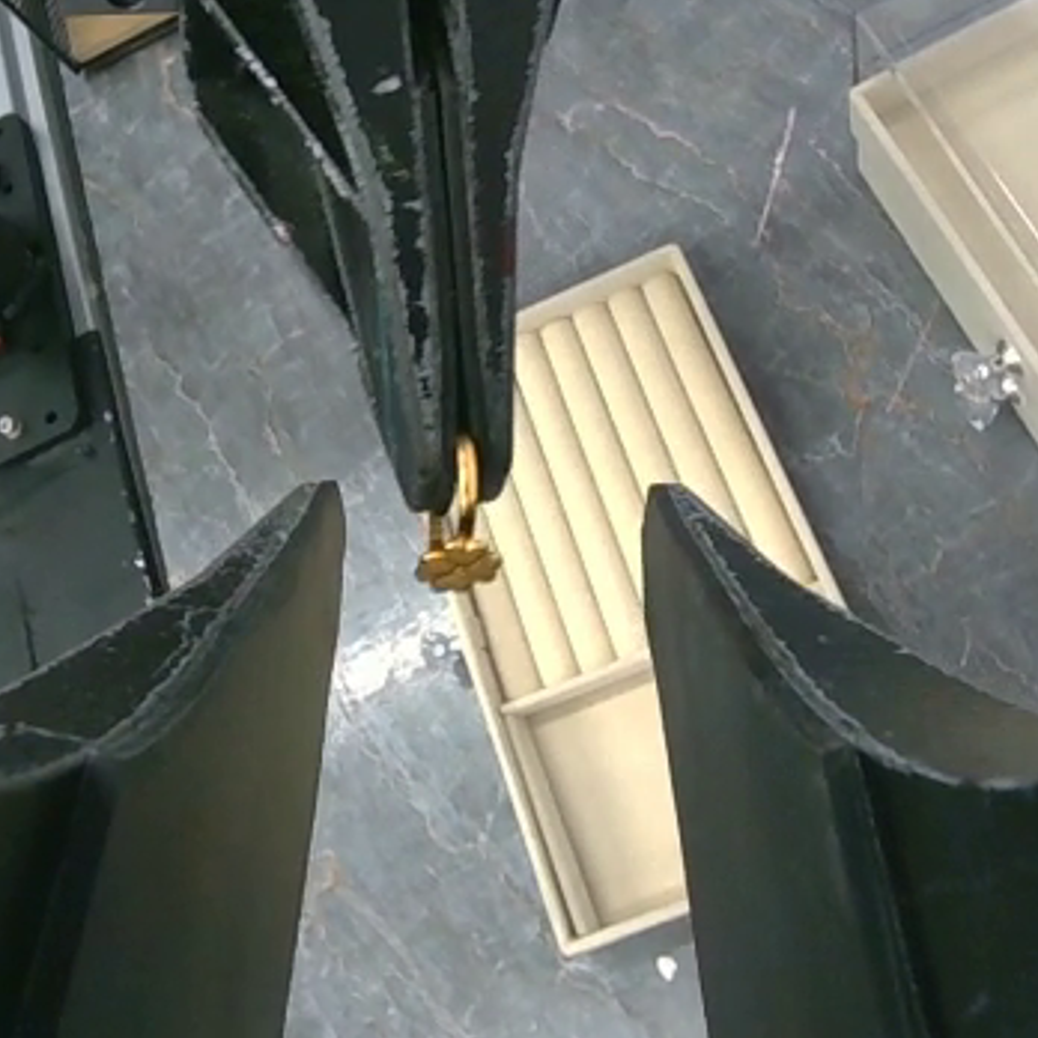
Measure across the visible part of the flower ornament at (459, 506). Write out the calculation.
Physical size: about 1.9 cm
Endpoints: (459, 439), (459, 592)
Size in pixels = 592 - 439 = 153 px
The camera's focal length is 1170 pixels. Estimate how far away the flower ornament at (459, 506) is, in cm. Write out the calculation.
Depth = focal length * physical size / size in pixels = 1170 * 1.9 / 153 = 14.5 cm
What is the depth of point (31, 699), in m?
0.08
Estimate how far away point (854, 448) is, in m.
0.45
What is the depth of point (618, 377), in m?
0.47
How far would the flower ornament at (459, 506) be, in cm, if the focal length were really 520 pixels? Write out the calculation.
Depth = focal length * physical size / size in pixels = 520 * 1.9 / 153 = 6.5 cm
